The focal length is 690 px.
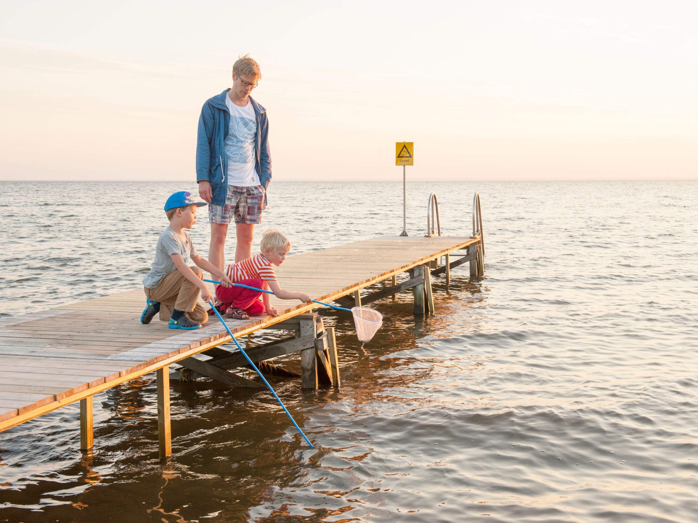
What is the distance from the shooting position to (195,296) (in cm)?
561

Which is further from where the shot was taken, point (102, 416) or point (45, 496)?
point (102, 416)

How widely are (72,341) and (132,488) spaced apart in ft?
4.27

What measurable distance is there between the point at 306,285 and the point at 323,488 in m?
3.73

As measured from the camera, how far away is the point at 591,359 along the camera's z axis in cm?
834

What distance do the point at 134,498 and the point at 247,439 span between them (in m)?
1.26

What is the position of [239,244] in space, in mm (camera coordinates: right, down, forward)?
(-1042, -162, 6526)

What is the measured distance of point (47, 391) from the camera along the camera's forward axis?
396cm

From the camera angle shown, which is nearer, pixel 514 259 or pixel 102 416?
pixel 102 416

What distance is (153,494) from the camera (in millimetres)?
4646

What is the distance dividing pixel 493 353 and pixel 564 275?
26.7ft

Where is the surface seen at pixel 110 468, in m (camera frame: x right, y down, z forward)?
(-1.77, 1.54, 5.10)

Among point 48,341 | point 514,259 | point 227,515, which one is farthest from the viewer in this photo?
point 514,259

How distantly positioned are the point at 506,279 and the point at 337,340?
286 inches

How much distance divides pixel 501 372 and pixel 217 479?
3961 millimetres

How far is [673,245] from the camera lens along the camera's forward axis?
2309 cm

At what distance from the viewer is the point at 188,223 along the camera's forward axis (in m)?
5.56

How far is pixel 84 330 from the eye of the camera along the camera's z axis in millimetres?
5805

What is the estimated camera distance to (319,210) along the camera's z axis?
4983 cm

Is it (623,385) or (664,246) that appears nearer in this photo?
(623,385)

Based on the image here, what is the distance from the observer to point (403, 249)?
498 inches

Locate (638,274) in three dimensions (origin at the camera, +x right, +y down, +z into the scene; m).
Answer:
(6.74, 0.31, 16.07)

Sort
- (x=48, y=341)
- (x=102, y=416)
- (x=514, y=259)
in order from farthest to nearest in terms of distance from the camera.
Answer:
1. (x=514, y=259)
2. (x=102, y=416)
3. (x=48, y=341)
